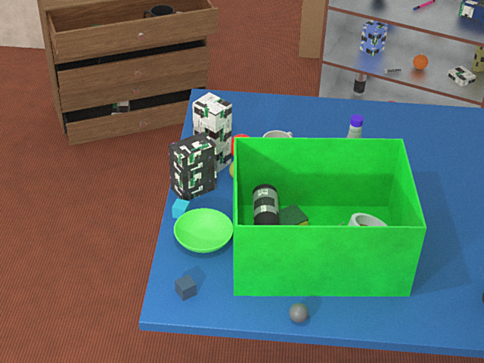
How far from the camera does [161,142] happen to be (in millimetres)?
3280

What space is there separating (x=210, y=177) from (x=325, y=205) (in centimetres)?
30.2

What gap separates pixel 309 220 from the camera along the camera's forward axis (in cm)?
196.4

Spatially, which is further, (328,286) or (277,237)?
(328,286)

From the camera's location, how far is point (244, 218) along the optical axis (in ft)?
6.444

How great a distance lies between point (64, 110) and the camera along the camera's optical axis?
3.209 m

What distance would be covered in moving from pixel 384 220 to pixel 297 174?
252 mm

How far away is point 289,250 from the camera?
1.683 m

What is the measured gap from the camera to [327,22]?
3171mm

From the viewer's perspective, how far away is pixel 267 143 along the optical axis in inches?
73.47

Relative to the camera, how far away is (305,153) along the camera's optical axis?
1.889 metres

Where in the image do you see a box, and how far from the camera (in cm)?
[193,166], 194.7 cm

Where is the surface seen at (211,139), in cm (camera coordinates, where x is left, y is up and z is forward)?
(7.9, 10.8, 202.3)

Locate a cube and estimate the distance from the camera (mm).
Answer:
(185, 287), 1746 mm

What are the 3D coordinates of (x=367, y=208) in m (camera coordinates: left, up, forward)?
(-0.321, -0.068, 2.002)

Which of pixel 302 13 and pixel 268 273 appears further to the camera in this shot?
pixel 302 13

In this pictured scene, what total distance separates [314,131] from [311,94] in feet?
4.428

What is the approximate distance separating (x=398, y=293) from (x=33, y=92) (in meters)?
2.265

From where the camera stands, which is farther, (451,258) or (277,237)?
(451,258)
